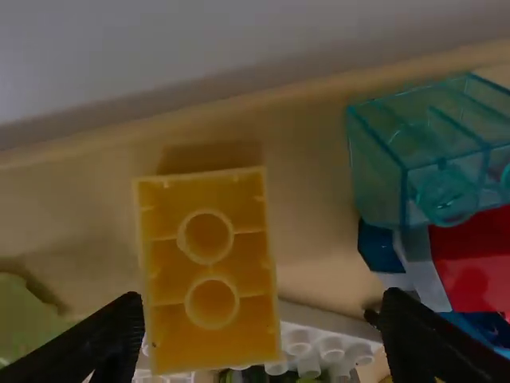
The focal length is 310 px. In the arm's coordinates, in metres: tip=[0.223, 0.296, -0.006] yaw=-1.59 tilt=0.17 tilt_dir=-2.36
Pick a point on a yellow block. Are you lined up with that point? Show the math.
Yellow block: pixel (209, 271)
Spot straight below the gripper: (263, 307)
Error right in the picture ~ -0.014 m
Error up in the picture ~ 0.022 m
Picture right, in the arm's axes = (cos(yaw), sin(yaw)) = (cos(-1.59), sin(-1.59)) = (-0.019, -1.000)
Picture up, in the arm's axes = (-sin(yaw), cos(yaw)) = (1.000, -0.019)
Move = error right * picture right + error up * picture up = -0.014 * (-0.019, -1.000) + 0.022 * (1.000, -0.019) = (0.022, 0.014) m
Goal = tip + move = (0.223, 0.296) + (0.022, 0.014) = (0.245, 0.310) m
Distance to move = sqrt(0.022**2 + 0.014**2) = 0.026 m
Lined up (within 0.02 m)? 0.026 >= 0.02, so no
